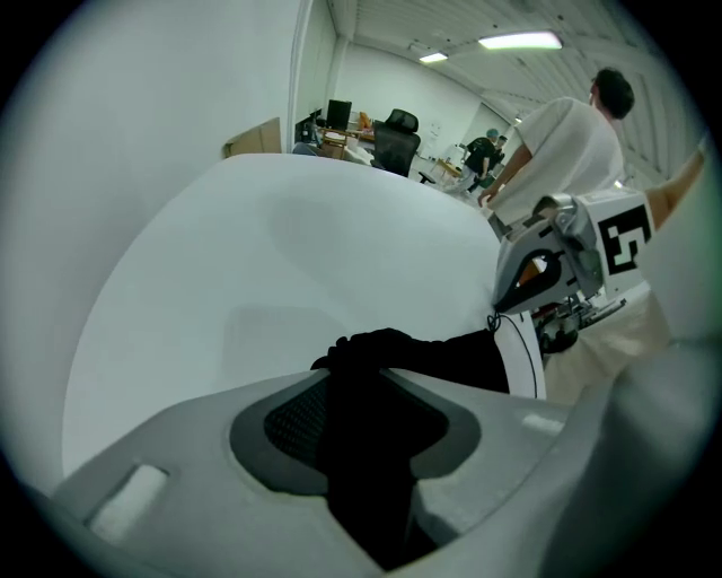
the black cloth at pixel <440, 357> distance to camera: 6 in
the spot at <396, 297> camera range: 7 in
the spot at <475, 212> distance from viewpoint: 13 in
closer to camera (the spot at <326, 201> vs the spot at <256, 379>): the spot at <256, 379>
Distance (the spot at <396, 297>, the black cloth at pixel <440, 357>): 3 in
